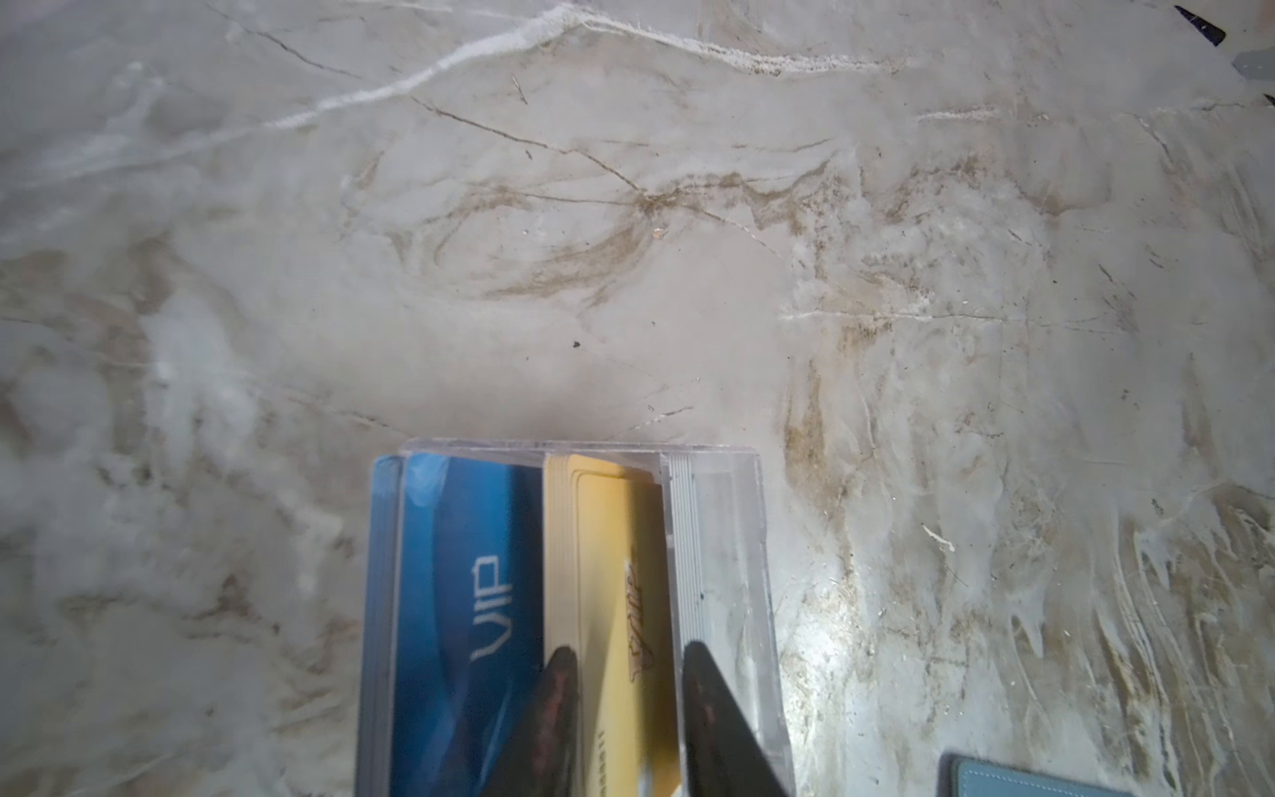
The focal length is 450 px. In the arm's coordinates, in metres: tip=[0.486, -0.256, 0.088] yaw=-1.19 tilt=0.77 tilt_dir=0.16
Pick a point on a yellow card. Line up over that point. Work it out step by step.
Yellow card: at (607, 552)
Spot straight below the gripper: (610, 661)
Offset right in the image ≈ -0.001 m
Offset up in the image ≈ 0.024 m
Image right, in the arm's axes = (cos(yaw), sin(yaw)) = (cos(-1.19), sin(-1.19)) = (0.372, -0.928)
Image up, in the arm's axes = (-sin(yaw), cos(yaw)) = (0.928, 0.372)
Move = offset right × image right + offset up × image up = -0.001 × (0.372, -0.928) + 0.024 × (0.928, 0.372) = (0.022, 0.010) m
Goal = tip + move = (0.486, -0.256) + (0.022, 0.010) = (0.508, -0.246) m
Length of the move = √(0.022² + 0.010²) = 0.024 m
Lined up to begin with (within 0.02 m)? 0.024 ≥ 0.02, so no
